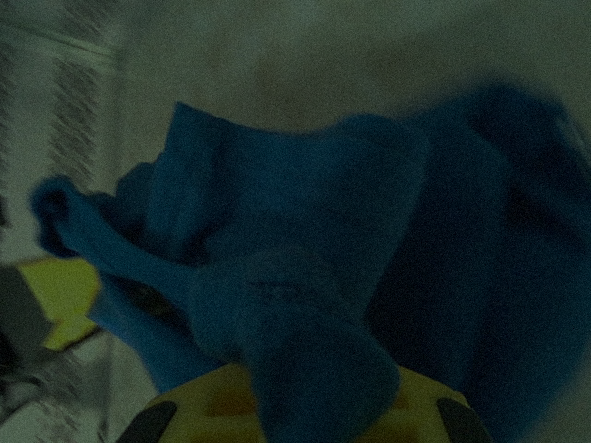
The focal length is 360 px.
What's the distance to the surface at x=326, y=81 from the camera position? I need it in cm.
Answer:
24.1
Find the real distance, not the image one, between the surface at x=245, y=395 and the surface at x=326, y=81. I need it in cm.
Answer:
21.7
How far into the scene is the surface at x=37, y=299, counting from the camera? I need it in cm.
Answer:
19.3
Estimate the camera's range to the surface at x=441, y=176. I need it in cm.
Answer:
15.0
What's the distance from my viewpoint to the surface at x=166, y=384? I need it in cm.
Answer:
12.6
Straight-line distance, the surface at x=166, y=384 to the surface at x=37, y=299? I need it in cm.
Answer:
11.6
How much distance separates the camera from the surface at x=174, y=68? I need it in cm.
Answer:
47.0
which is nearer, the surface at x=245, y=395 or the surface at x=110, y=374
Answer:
surface at x=245, y=395
